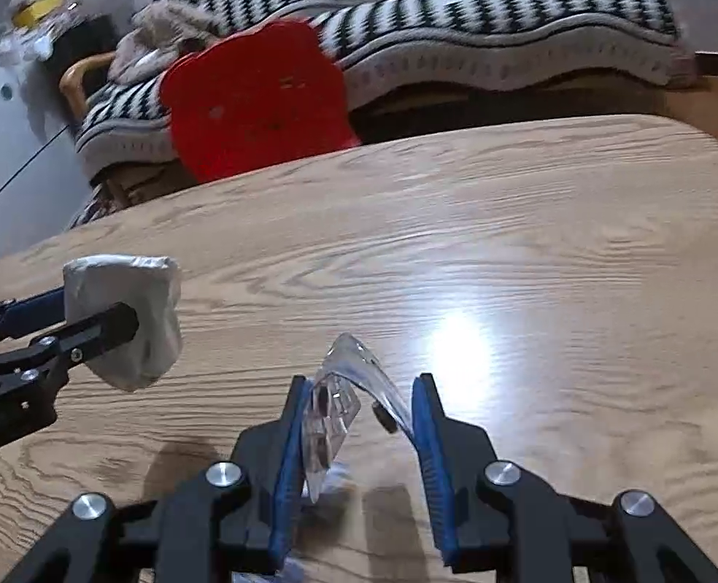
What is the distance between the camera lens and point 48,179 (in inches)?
56.90

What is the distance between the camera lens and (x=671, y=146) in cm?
36.7

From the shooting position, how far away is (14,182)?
1265mm

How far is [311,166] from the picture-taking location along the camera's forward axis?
0.496 metres

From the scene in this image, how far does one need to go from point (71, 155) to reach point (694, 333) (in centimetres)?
207.6

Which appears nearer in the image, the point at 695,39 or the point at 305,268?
the point at 305,268

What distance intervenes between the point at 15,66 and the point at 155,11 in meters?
0.661

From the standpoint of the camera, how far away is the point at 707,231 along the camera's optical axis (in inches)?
10.98

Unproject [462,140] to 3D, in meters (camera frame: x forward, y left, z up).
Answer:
(0.456, -0.112, 0.163)

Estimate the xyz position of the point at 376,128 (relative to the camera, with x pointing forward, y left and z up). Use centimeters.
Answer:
(101.5, -4.2, 38.6)

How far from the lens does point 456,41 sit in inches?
33.12

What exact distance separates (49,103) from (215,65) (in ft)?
4.273

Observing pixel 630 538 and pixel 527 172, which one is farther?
pixel 527 172

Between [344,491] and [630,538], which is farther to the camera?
[344,491]

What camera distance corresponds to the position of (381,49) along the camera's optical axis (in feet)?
2.879

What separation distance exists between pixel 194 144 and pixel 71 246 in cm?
31.3

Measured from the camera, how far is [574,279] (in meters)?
0.287

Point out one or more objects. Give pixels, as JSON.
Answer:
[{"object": "emptied blister pack", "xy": [354, 387]}]
